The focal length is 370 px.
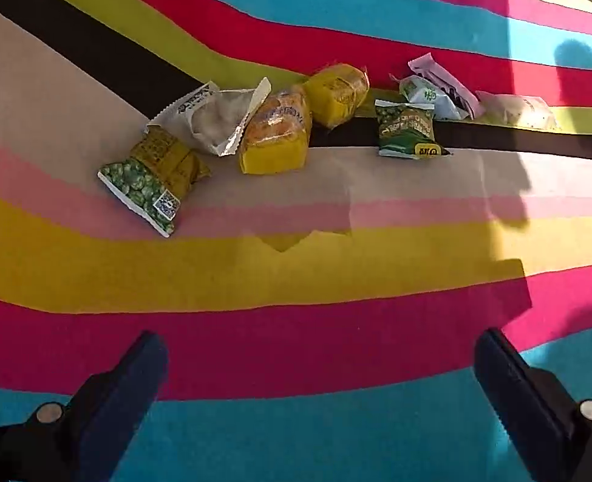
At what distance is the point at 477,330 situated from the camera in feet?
0.525

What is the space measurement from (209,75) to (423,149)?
0.164m

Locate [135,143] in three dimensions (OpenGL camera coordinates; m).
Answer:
(-0.098, 0.058, -0.207)

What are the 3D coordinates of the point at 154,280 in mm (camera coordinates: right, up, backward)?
(-70, -20, -174)

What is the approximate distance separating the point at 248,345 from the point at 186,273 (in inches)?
1.98

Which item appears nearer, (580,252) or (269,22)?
(580,252)

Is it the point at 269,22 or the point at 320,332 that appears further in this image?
the point at 269,22

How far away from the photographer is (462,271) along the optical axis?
185mm

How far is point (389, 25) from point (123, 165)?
1.000 feet

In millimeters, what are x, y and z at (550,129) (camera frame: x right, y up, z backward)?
(268, 118, -317)

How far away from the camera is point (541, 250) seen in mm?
197

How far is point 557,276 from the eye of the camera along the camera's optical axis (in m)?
0.182

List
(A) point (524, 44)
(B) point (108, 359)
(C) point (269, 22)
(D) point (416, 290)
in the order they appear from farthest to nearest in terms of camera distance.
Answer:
(A) point (524, 44)
(C) point (269, 22)
(D) point (416, 290)
(B) point (108, 359)

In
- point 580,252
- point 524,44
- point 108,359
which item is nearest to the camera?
point 108,359

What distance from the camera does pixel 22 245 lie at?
0.480ft

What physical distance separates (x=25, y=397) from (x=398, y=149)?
26.4 cm

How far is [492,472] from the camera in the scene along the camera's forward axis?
4.45 inches

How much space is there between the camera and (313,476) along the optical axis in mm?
117

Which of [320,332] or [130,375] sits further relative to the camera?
[320,332]

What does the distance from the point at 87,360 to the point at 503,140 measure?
34.6cm

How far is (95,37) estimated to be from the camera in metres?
0.174

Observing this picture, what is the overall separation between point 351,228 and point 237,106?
0.102 m

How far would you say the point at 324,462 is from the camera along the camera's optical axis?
0.395 ft
